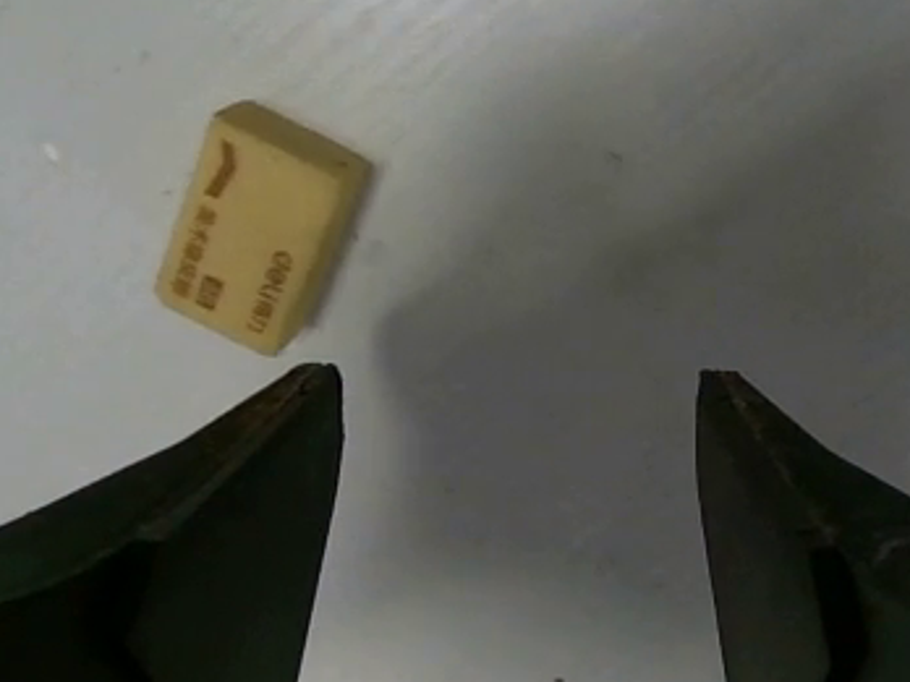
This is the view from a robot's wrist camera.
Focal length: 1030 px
### Find the tan eraser and give the pixel.
<260, 226>

